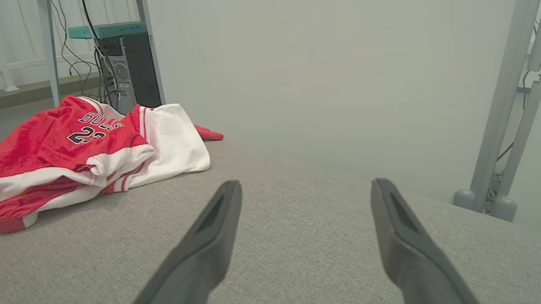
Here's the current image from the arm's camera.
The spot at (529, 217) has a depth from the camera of 23 inches.
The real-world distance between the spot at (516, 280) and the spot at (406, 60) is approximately 18 inches.
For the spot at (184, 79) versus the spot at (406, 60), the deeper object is the spot at (184, 79).
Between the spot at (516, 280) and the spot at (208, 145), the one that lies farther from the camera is the spot at (208, 145).
